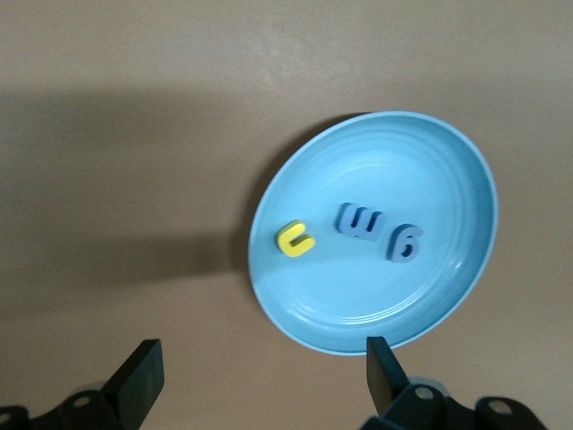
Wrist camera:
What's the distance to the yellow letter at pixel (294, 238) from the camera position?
0.263 m.
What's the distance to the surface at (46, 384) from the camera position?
0.267 m.
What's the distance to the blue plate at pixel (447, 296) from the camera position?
0.296 m.
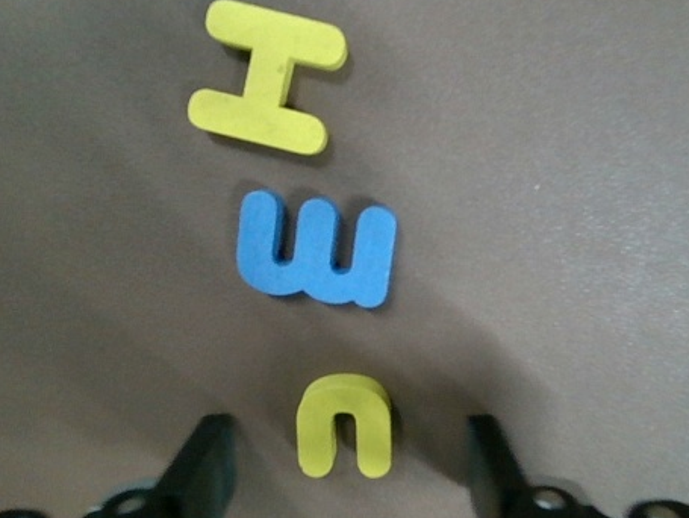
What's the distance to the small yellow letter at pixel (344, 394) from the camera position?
0.145 m.
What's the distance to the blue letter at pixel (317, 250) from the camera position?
0.140 m.
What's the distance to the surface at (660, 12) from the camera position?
0.128 m.
